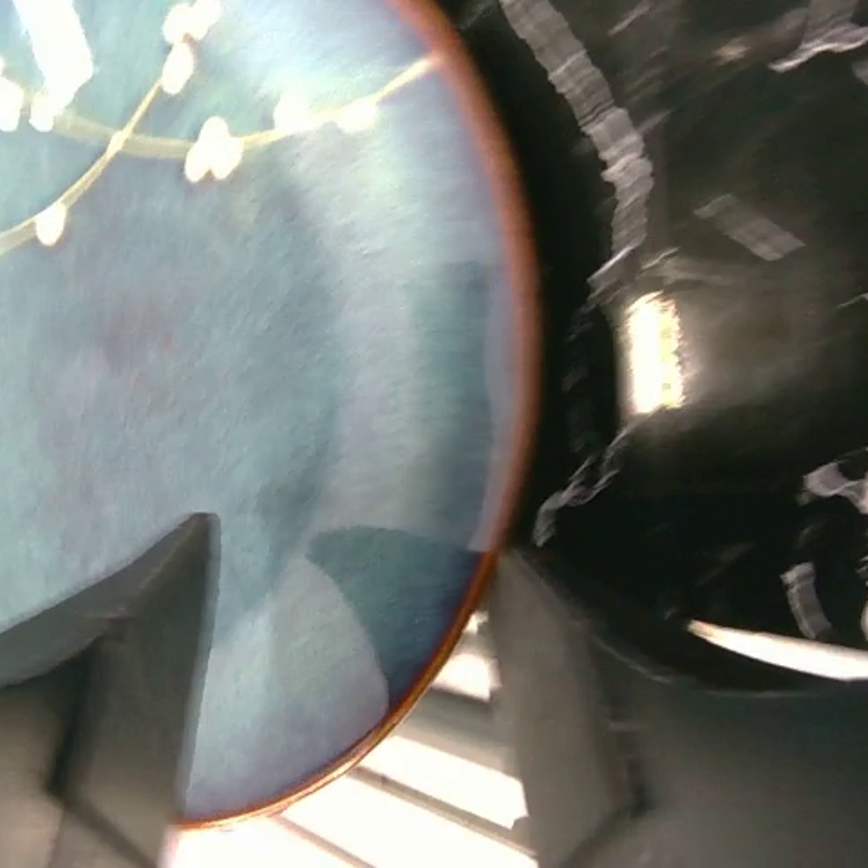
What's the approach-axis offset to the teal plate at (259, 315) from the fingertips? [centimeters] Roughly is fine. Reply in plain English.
Only counting the approach direction, the teal plate at (259, 315) is forward of the fingertip plane by 4 cm.
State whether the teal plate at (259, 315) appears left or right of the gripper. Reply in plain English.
The teal plate at (259, 315) is positioned to the gripper's left.
